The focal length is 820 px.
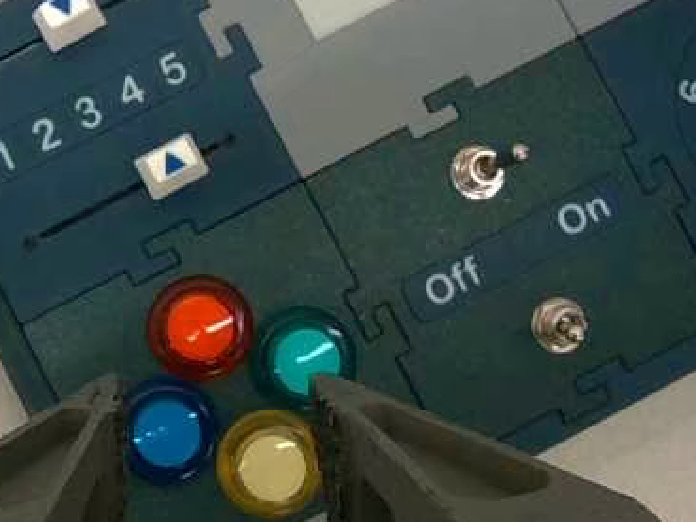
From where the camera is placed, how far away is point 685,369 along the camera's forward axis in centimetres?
28.4

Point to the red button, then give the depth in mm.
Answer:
(201,330), 244 mm

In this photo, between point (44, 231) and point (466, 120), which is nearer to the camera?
point (44, 231)

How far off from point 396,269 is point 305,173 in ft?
0.14

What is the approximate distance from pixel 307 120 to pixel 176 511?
0.13m

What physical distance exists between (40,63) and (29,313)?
0.08m

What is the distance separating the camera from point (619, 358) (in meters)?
0.28

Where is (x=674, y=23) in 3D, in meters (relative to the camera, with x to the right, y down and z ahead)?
(0.101, -0.076, 0.289)

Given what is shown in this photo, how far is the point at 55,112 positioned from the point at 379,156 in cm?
10.3

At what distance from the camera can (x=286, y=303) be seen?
0.849ft

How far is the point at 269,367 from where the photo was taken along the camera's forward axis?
0.816 feet

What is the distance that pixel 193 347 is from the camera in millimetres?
244

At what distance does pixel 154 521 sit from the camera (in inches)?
9.71

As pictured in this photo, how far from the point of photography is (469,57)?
0.903ft

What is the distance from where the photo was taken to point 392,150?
26.8 centimetres

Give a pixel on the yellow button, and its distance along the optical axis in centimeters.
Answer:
[269, 466], 24.7 centimeters

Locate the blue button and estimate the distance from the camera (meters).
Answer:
[169,437], 0.241 meters

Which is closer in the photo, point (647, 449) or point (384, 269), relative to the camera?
point (384, 269)

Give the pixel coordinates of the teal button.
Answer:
(305,358)

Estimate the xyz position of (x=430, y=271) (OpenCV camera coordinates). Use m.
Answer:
(0.024, 0.003, 0.269)

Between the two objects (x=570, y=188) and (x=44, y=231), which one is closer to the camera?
(x=44, y=231)
